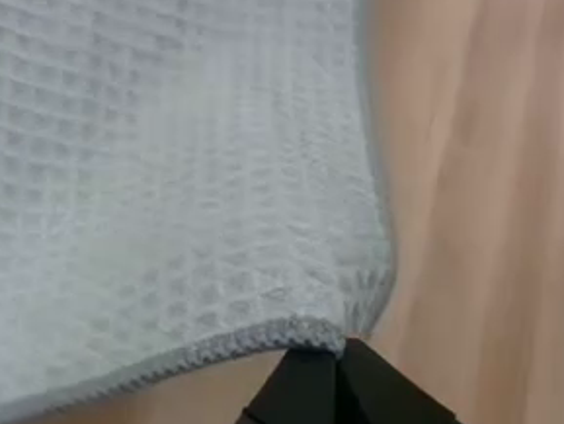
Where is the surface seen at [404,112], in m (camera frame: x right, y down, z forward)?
(0.050, -0.040, 0.263)

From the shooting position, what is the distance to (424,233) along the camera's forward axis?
0.844ft

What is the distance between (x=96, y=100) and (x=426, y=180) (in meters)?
0.138

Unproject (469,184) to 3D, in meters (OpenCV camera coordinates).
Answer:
(0.081, -0.012, 0.278)

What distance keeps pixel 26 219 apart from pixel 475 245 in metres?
0.184

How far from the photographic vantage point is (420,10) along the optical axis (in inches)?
10.98

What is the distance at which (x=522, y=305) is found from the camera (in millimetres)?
284

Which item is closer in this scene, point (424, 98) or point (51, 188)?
point (51, 188)

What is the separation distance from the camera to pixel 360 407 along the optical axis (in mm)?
78

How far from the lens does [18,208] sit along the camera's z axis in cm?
17.1

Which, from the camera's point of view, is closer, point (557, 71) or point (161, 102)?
point (161, 102)

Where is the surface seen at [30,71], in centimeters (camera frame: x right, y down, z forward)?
(-7.1, -3.9, 17.8)

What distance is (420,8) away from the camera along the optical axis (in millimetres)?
279

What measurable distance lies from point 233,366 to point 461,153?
0.143 meters

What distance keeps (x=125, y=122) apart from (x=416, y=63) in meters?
0.137

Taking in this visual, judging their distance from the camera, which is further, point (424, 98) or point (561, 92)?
point (561, 92)

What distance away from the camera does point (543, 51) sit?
325 millimetres

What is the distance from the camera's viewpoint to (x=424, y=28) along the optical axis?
278mm

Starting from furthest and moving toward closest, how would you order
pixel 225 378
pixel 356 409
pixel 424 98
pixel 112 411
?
pixel 424 98, pixel 225 378, pixel 112 411, pixel 356 409

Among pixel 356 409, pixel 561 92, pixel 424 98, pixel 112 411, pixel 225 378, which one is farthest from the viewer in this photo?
pixel 561 92

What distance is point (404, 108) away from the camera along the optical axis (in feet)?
0.865

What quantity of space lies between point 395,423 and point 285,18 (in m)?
0.180

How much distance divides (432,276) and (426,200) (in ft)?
0.103
